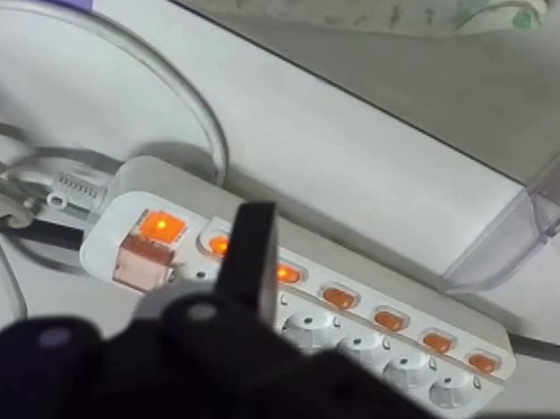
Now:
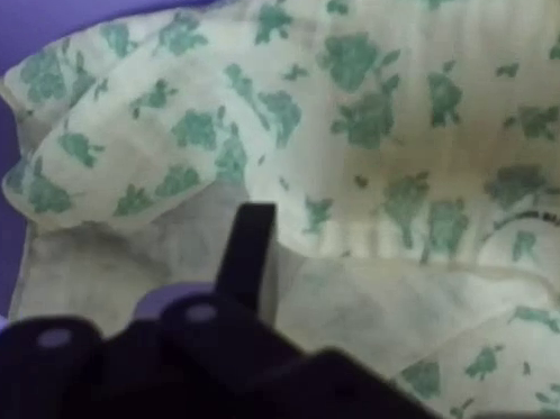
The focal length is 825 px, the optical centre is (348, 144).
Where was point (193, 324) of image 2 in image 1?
on the gripper
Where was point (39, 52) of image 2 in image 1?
out of view
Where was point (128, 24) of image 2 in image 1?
out of view
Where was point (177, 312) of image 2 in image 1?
on the gripper
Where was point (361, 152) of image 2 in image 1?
out of view
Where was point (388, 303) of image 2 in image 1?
out of view
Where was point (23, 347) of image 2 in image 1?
on the gripper
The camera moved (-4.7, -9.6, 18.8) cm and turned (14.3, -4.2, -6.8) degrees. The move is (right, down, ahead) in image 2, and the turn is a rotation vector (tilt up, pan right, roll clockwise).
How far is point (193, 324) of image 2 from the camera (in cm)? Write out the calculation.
In image 1: it moves with the camera, so can't triangulate
Depth ≈ 11.2 cm
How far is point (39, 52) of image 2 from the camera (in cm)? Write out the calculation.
In image 1: out of view, so can't triangulate
Depth ≈ 22.5 cm
